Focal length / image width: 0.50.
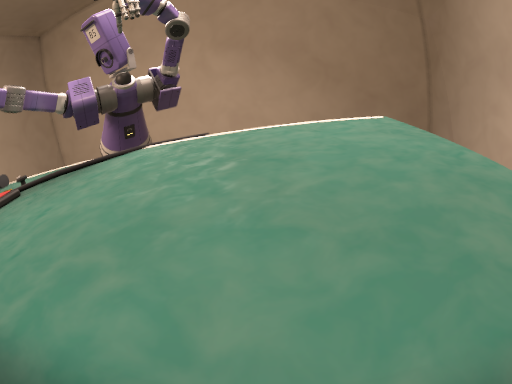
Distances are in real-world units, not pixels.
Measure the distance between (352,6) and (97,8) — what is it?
3.15 meters

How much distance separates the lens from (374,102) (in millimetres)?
2568

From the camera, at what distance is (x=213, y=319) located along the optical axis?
0.371 feet

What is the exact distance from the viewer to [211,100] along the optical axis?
107.01 inches

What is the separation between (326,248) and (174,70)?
1035mm

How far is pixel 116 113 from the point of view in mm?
937

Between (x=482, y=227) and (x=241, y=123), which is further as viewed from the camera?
(x=241, y=123)

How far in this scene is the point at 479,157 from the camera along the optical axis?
24.7cm

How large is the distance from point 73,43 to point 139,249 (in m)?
3.92

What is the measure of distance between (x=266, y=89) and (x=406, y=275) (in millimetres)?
2770

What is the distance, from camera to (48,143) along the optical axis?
111.74 inches

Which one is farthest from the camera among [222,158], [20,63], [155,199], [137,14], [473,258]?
[20,63]

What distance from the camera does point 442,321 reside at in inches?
3.25

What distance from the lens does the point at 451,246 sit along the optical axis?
12.5 centimetres

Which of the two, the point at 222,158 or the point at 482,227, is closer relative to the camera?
the point at 482,227

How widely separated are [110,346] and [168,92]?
1.06m

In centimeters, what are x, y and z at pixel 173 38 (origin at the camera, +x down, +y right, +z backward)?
(-57.5, -30.9, -80.0)

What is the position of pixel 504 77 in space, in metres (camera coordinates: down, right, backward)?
(-0.909, 1.973, -1.177)

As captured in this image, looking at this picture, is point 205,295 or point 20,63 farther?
point 20,63

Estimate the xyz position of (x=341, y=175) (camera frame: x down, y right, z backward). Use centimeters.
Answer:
(-1.8, 9.1, -25.9)

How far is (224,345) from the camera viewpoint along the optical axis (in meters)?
0.10

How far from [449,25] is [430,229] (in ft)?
9.57

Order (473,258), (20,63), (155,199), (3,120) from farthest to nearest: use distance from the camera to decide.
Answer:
(20,63) > (3,120) > (155,199) > (473,258)
